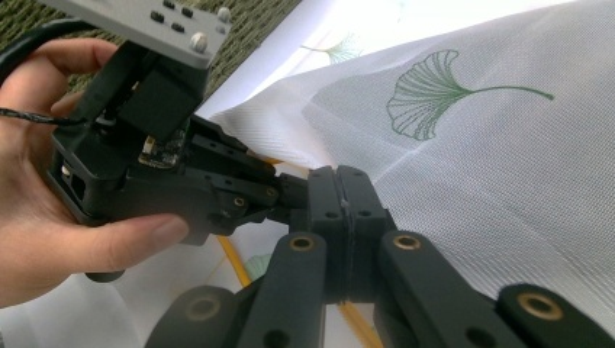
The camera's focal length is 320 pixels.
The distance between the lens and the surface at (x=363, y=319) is 17.6 centimetres.
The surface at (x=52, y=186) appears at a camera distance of 13.2 centimetres.
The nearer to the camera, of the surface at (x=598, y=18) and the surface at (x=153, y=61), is the surface at (x=153, y=61).
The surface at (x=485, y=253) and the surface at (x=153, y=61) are 18.8 centimetres apart.
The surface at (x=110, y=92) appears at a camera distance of 11.7 centimetres.
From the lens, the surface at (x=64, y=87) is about 14.8 centimetres away.
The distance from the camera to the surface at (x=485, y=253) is 17.5 centimetres.
